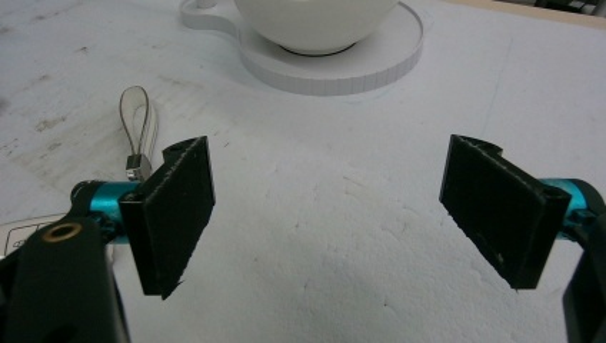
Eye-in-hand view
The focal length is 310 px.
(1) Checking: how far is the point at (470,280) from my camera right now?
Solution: Approx. 13.9 cm
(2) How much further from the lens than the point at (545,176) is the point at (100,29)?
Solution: Approx. 15.8 cm
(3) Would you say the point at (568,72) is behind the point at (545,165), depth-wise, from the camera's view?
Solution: Yep
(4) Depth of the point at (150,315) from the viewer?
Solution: Approx. 13.8 cm
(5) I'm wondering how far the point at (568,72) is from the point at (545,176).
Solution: Approx. 12.5 cm
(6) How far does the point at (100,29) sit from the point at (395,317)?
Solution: Approx. 39.5 cm
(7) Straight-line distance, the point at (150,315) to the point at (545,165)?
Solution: Approx. 22.7 cm
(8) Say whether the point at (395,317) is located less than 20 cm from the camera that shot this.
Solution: Yep
